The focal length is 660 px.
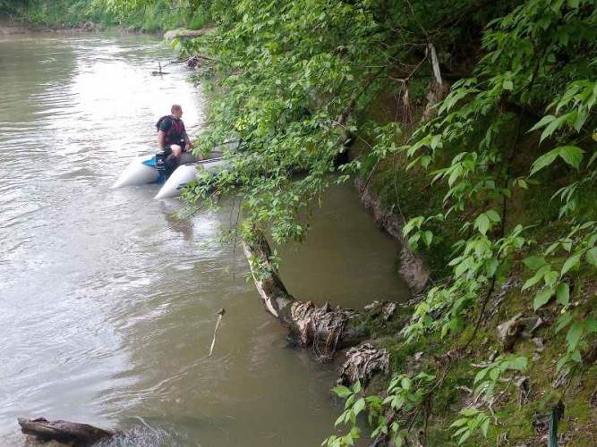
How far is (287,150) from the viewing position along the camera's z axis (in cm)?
540

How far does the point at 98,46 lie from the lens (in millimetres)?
35906

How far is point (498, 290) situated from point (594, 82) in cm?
276

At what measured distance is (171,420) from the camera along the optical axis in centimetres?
509

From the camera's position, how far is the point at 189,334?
6.37 meters

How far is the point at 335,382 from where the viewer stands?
5289 millimetres

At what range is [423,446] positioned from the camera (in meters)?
3.64

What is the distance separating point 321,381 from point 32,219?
252 inches

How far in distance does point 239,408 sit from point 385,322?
1.40 meters

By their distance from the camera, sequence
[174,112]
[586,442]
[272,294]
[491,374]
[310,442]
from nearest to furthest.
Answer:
[491,374], [586,442], [310,442], [272,294], [174,112]

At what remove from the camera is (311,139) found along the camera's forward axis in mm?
5125

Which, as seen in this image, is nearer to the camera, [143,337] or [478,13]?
[478,13]

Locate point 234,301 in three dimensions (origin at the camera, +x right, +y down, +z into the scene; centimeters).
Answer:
(-68, 82, 692)

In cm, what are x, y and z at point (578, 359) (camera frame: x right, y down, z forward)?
(114, 56, 269)

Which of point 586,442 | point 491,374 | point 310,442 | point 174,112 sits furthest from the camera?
point 174,112

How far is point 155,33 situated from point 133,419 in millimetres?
38403

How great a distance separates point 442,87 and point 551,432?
372 cm

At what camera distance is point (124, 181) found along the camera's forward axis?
1133 centimetres

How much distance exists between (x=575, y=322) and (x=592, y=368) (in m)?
1.17

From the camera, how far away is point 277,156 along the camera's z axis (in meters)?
5.43

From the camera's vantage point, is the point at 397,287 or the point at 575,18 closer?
the point at 575,18

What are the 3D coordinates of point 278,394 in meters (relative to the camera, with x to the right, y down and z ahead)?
(-0.16, 1.38, 5.32)
